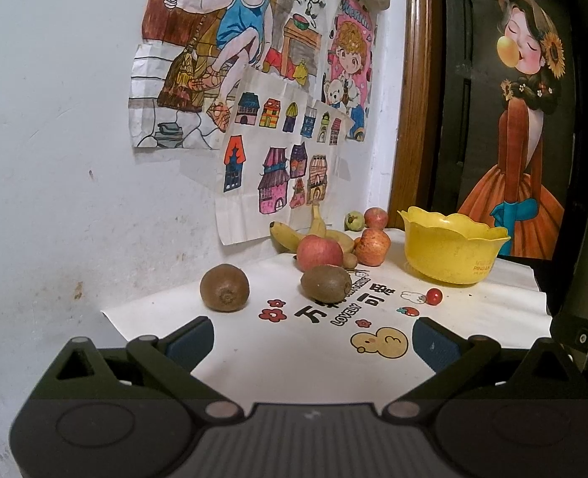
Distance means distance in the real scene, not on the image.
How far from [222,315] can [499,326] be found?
0.364 metres

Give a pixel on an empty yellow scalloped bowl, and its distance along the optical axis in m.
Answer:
(453,242), 0.425 m

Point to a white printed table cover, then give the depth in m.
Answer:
[302, 355], 0.278 m

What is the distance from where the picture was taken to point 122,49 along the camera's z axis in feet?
0.783

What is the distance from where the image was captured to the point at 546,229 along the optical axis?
39.19 inches

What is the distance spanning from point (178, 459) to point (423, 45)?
0.975 m

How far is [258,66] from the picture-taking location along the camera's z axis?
0.409 meters

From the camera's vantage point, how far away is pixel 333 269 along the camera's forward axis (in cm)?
38.5

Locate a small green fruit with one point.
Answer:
[354, 220]

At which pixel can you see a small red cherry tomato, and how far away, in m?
[434,295], 0.401 m

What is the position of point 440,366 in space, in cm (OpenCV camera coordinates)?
(5.6, 4.9, 10.3)

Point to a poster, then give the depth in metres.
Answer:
(519, 120), 0.892 metres

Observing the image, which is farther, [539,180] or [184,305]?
[539,180]

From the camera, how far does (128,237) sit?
1.028 feet

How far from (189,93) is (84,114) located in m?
0.135

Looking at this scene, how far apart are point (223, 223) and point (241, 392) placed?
253mm

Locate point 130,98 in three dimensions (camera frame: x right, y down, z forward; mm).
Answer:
(-173, -147, 268)

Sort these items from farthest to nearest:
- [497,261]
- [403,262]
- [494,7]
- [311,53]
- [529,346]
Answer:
[494,7] > [497,261] > [403,262] > [311,53] > [529,346]

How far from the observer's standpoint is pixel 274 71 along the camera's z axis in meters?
0.440

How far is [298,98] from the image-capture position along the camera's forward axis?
495mm

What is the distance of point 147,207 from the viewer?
1.074 ft

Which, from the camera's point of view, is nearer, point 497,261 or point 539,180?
point 497,261
